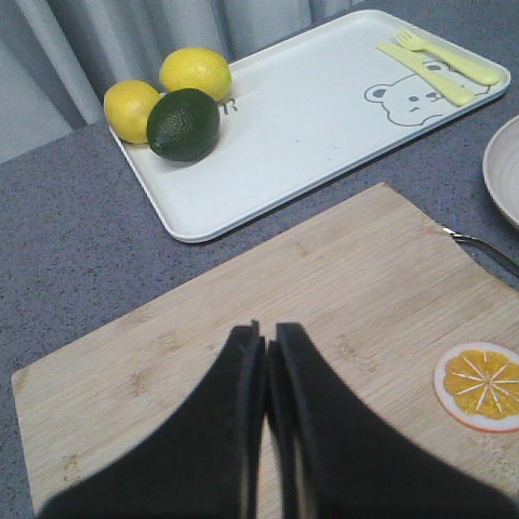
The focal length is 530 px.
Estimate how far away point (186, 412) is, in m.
0.081
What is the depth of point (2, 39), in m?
0.565
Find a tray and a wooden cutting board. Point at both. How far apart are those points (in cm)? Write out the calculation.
Tray: at (319, 118), depth ≈ 56.5 cm
Wooden cutting board: at (353, 292), depth ≈ 38.0 cm
Gap across the image ≈ 16.6 cm
Depth gap = 56.5 - 38.0 = 18.5 cm
Straight-line distance = sqrt(gap across the image^2 + depth gap^2) = sqrt(16.6^2 + 18.5^2) = 24.9 cm
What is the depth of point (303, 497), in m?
0.073
